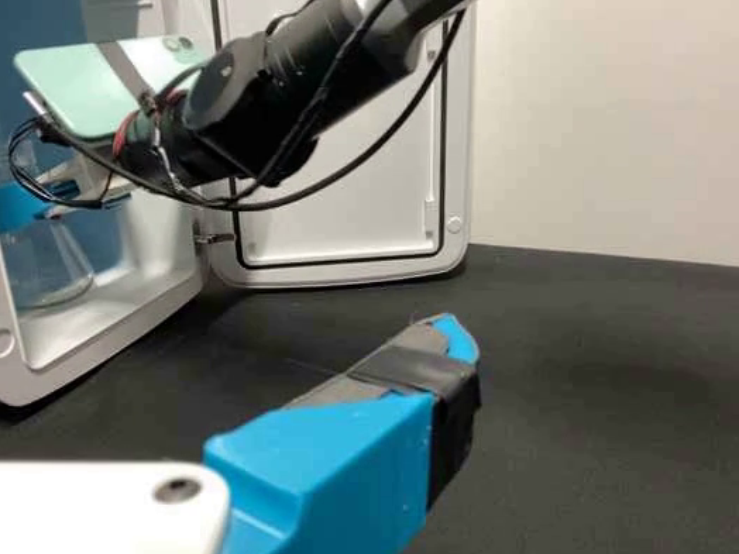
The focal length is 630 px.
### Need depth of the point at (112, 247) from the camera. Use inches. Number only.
24.9

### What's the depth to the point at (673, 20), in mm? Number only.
667

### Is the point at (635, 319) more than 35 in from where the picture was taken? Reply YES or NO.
NO

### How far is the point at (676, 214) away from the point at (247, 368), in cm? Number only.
51.0

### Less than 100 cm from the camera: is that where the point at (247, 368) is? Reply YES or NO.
YES

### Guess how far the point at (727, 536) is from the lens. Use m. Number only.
0.324

